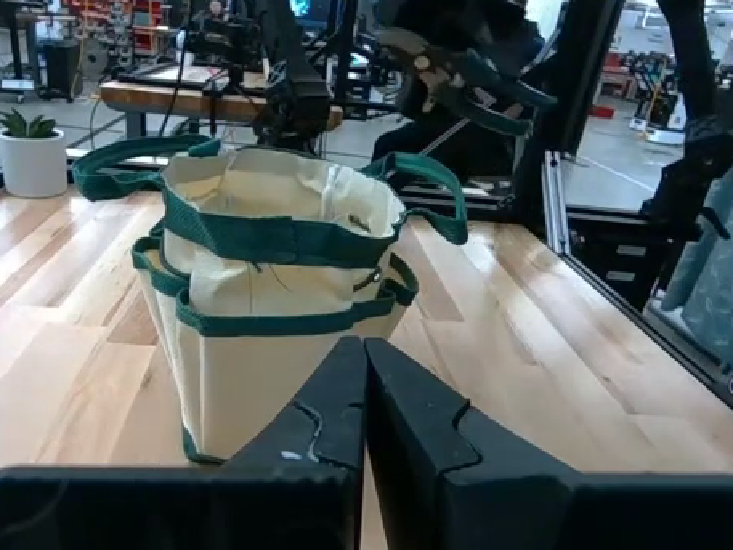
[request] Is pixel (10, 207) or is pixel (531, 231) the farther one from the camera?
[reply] pixel (531, 231)
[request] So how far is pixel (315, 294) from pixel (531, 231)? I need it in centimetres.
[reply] 67.4
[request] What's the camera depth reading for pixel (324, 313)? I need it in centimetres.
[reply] 22.9
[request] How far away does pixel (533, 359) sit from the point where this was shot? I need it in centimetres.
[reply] 48.3
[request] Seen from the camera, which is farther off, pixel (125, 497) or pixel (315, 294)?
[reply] pixel (315, 294)
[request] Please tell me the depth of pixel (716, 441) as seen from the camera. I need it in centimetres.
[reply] 41.6
